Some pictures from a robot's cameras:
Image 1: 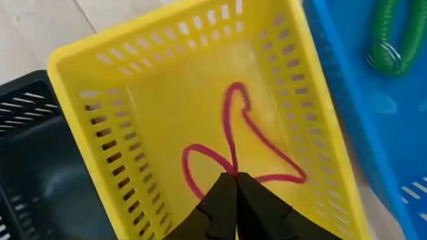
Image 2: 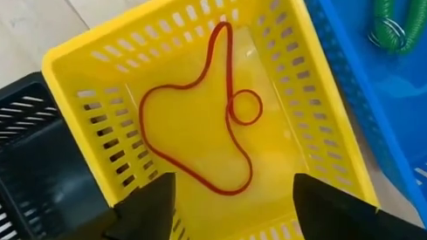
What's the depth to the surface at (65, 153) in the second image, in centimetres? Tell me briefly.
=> About 18.9cm from the camera.
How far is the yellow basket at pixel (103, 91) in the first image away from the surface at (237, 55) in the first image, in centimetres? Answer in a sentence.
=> That's roughly 8.1cm.
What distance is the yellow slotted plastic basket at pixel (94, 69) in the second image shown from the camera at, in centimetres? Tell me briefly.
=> 14.5cm, roughly.
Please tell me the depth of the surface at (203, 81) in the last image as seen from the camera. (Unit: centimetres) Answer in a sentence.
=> It's 17.6cm away.
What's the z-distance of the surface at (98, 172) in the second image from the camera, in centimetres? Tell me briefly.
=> About 12.8cm.
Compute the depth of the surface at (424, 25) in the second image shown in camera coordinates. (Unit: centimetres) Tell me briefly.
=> Maybe 15.9cm.
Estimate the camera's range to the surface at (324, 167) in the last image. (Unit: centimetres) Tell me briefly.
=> Depth: 15.9cm.
